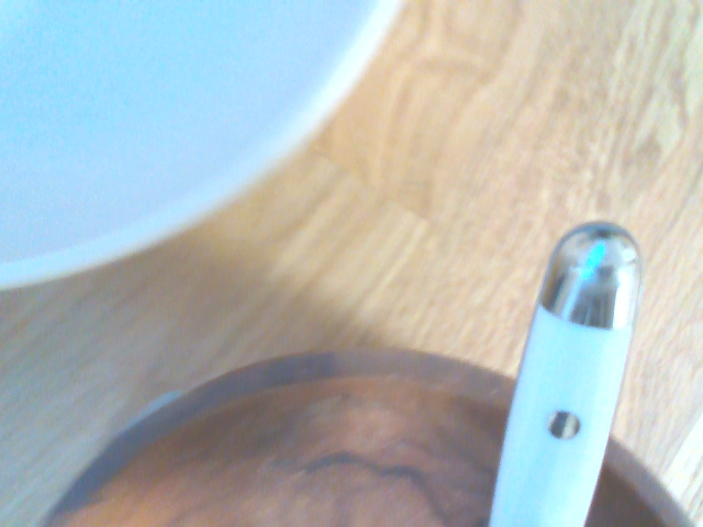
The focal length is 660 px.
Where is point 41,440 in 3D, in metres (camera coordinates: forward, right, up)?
(0.201, -0.093, -0.055)

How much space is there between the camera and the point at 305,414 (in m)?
0.18

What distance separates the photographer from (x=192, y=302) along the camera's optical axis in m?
0.20

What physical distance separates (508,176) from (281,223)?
0.231 feet

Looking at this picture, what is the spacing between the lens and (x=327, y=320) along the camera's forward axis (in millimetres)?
202

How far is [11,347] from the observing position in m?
0.20

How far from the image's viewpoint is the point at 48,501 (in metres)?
0.20

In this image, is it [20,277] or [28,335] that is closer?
[20,277]

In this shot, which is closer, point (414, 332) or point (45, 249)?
point (45, 249)

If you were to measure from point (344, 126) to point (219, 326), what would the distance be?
72 millimetres

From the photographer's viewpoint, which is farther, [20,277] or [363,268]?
[363,268]

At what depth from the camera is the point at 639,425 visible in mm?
200

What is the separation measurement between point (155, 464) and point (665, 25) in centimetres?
19.3

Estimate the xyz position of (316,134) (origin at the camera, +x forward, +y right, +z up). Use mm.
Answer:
(205, -11, 38)

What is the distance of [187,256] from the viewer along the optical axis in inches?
7.99

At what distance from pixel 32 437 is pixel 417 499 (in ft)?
0.38

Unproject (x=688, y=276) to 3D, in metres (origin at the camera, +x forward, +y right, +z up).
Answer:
(0.202, 0.101, -0.006)

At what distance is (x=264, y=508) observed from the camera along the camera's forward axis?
0.19 metres

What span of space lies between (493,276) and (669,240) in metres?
0.05

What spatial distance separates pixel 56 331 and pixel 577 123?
0.556ft

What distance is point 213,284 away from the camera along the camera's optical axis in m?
0.20
